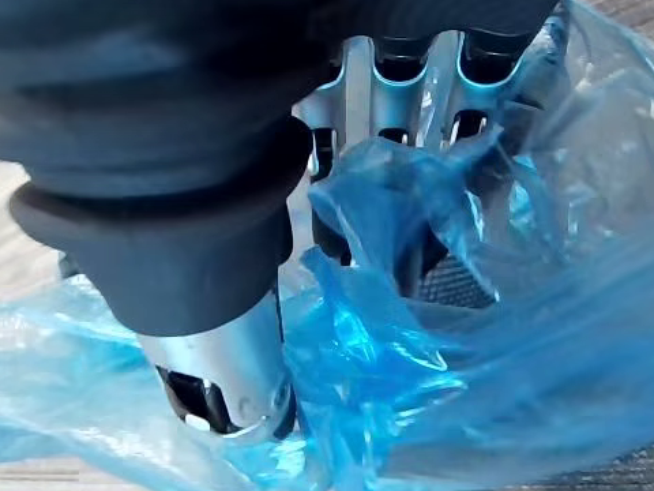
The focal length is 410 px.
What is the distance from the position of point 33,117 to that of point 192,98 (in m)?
0.021

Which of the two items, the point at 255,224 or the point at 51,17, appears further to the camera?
the point at 255,224

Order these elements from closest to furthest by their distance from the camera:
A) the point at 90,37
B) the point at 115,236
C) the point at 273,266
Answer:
1. the point at 90,37
2. the point at 115,236
3. the point at 273,266

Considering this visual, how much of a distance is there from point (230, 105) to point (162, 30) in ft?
0.040

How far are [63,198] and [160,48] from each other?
32 mm

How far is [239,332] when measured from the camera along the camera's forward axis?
9.6cm

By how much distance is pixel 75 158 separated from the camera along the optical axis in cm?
5.8

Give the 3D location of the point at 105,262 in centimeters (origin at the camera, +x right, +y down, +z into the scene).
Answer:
(-3.9, 0.3, 7.3)

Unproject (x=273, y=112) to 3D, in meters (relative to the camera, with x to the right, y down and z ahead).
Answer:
(-0.008, -0.020, 0.062)

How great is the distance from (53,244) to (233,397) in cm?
6.3

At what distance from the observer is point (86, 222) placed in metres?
0.067

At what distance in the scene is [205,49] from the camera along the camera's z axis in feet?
0.169

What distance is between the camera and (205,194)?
6.7 centimetres

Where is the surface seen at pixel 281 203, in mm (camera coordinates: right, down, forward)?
(-8, -8, 75)

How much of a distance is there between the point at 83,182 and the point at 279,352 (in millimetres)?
76

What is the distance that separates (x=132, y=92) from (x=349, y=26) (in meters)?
0.050

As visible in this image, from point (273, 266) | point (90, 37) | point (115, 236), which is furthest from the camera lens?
point (273, 266)

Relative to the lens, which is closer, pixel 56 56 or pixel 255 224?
pixel 56 56

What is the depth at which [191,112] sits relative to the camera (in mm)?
55

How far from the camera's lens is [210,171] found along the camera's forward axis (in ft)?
0.210

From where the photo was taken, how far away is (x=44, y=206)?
2.68 inches

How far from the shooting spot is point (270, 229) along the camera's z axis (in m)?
0.081

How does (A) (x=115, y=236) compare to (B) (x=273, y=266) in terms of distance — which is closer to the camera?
(A) (x=115, y=236)
